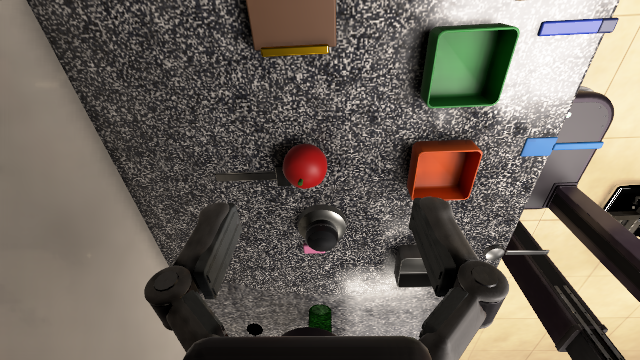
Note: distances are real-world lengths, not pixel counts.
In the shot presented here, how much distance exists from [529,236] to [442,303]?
1.227m

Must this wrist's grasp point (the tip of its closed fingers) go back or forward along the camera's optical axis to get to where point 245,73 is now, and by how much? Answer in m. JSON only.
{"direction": "forward", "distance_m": 0.309}

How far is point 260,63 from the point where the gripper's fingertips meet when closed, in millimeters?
362

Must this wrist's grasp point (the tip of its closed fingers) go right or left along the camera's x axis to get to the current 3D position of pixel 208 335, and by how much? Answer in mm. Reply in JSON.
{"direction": "left", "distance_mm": 30}

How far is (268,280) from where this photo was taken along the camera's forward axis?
0.710 meters

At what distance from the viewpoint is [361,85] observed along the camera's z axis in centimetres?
43.5

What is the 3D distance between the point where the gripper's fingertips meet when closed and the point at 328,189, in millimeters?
428

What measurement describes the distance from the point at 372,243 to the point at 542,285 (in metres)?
0.666

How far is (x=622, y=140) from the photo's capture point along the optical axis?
4.779 ft

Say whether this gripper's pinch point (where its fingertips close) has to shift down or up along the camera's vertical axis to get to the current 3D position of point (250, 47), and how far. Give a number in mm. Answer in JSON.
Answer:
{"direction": "up", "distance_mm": 200}

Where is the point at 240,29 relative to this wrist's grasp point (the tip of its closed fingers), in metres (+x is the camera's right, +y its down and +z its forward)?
(-0.110, -0.219, 0.276)

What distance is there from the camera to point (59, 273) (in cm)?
41.4

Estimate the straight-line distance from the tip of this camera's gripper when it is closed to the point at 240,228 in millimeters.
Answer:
35

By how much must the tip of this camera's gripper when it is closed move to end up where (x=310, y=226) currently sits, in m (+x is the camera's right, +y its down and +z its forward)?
(-0.020, 0.075, 0.432)

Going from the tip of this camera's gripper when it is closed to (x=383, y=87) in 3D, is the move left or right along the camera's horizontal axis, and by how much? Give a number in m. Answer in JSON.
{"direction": "right", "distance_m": 0.094}

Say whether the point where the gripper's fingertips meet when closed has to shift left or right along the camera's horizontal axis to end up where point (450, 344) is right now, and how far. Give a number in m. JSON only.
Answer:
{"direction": "right", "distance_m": 0.030}

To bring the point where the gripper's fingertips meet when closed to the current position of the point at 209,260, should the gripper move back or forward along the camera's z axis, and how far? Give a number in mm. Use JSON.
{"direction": "back", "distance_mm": 26}

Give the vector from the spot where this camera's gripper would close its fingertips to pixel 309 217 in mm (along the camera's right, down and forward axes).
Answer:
(-22, 59, 440)

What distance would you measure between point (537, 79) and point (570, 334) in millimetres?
775

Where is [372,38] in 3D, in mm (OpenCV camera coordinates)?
(72, -195, 398)
